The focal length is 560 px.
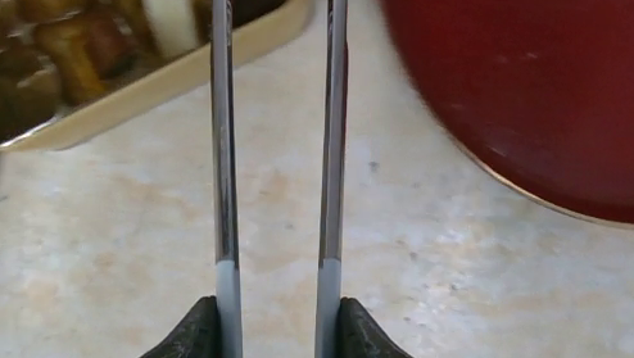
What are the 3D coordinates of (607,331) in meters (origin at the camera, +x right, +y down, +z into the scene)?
(0.168, 0.088, 0.317)

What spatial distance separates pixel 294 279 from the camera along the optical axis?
32.3 cm

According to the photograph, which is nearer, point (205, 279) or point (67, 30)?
point (67, 30)

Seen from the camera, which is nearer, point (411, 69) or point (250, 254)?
point (411, 69)

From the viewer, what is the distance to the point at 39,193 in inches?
12.83

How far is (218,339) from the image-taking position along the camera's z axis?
0.123 m

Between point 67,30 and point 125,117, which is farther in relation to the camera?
point 125,117

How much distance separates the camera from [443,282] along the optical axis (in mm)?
319

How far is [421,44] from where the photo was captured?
0.306 metres

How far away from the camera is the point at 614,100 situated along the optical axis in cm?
30.6

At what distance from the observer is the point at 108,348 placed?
33.0 centimetres

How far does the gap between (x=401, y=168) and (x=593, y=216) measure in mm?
102

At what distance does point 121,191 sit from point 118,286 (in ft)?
0.190

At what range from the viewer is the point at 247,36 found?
0.864 feet

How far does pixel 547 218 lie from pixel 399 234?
0.083 meters

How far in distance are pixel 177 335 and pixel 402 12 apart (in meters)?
0.238

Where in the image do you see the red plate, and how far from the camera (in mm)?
(587, 76), 306 mm

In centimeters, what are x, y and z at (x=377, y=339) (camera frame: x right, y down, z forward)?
(1.2, 3.2, 11.0)
